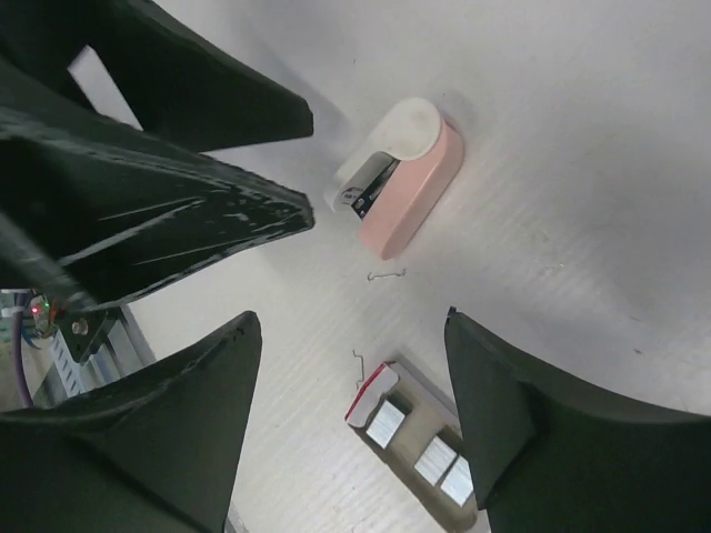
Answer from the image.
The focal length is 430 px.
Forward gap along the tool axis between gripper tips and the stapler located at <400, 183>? 2.4 inches
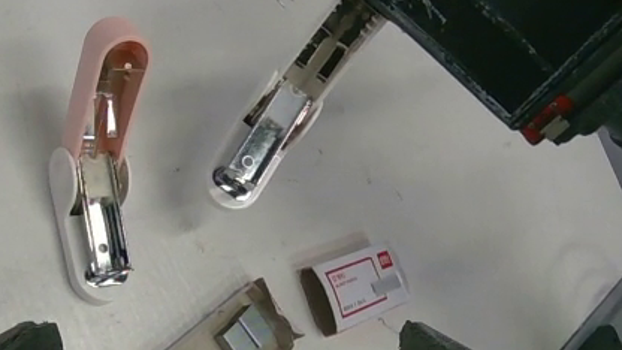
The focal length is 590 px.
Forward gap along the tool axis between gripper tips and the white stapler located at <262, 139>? 4.9 inches
